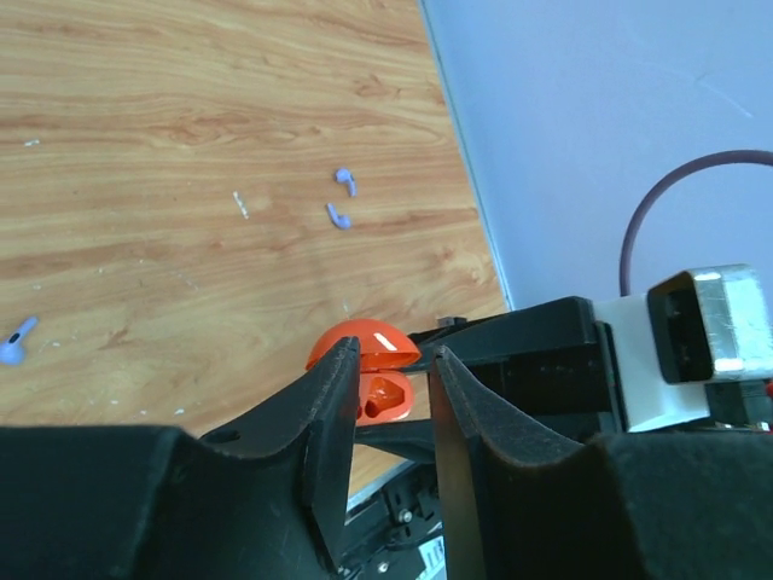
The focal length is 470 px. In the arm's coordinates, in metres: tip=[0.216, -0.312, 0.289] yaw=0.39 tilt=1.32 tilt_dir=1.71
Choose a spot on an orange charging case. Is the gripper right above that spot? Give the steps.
Orange charging case: at (388, 351)
Spot straight below the gripper: (131, 408)
Error right in the image ≈ 0.018 m
Error up in the image ≈ 0.008 m
Image right, in the arm's axes = (cos(yaw), sin(yaw)) = (cos(0.39), sin(0.39)) = (0.925, 0.380)
Image up, in the arm's axes = (-sin(yaw), cos(yaw)) = (-0.380, 0.925)
Move = error right × image right + error up × image up = 0.018 × (0.925, 0.380) + 0.008 × (-0.380, 0.925) = (0.014, 0.014) m
Goal = tip + move = (0.216, -0.312) + (0.014, 0.014) = (0.230, -0.298) m
Distance to move = √(0.014² + 0.014²) = 0.01980 m
Lined up (within 0.02 m)? 0.01980 < 0.02, so yes
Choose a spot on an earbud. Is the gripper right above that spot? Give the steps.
Earbud: at (12, 351)
Spot straight below the gripper: (131, 408)
Error right in the image ≈ -0.077 m
Error up in the image ≈ 0.027 m
Image right, in the arm's axes = (cos(yaw), sin(yaw)) = (cos(0.39), sin(0.39)) = (0.925, 0.380)
Image up, in the arm's axes = (-sin(yaw), cos(yaw)) = (-0.380, 0.925)
Move = error right × image right + error up × image up = -0.077 × (0.925, 0.380) + 0.027 × (-0.380, 0.925) = (-0.081, -0.004) m
Goal = tip + move = (0.216, -0.312) + (-0.081, -0.004) = (0.135, -0.316) m
Distance to move = √((-0.081)² + (-0.004)²) = 0.081 m
Lined up (within 0.02 m)? 0.081 ≥ 0.02, so no
